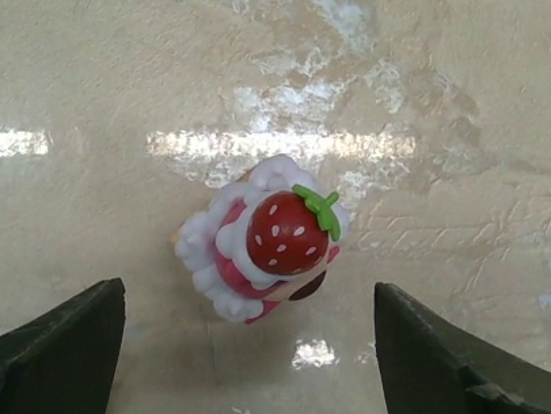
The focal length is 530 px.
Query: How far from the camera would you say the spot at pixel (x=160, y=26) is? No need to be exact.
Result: 0.19 meters
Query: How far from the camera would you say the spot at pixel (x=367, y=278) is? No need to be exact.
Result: 0.21 meters
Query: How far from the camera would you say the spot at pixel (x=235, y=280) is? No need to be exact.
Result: 0.15 meters
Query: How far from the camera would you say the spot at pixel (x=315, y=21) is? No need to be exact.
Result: 0.20 meters
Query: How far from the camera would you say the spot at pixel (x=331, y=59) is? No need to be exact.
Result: 0.21 meters
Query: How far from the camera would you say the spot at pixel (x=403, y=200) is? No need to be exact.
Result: 0.21 meters
